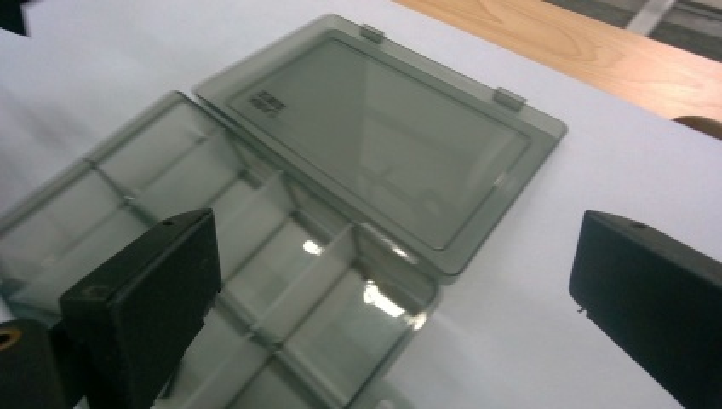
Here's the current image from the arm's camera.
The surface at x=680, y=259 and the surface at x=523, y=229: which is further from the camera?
surface at x=523, y=229

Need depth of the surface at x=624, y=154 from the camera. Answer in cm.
22.7

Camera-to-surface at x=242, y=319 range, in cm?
19.6

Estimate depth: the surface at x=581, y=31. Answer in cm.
31.0

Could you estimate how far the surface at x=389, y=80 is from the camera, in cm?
27.2

